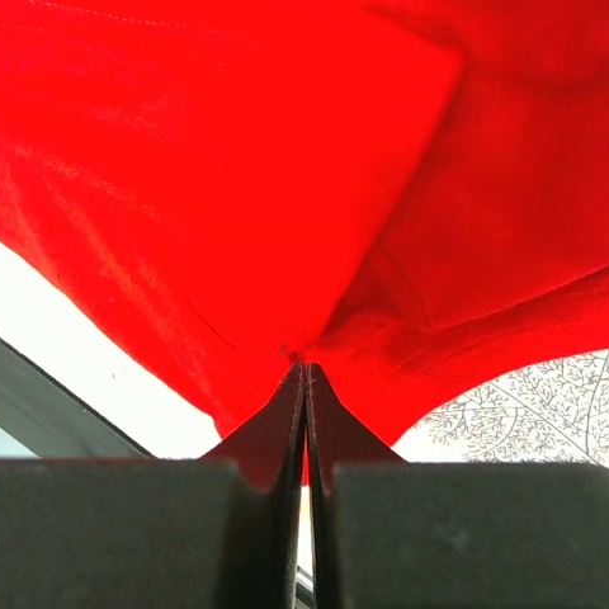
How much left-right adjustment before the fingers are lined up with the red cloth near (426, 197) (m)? 0.032 m right.
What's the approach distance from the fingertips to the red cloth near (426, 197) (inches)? 1.0 in.
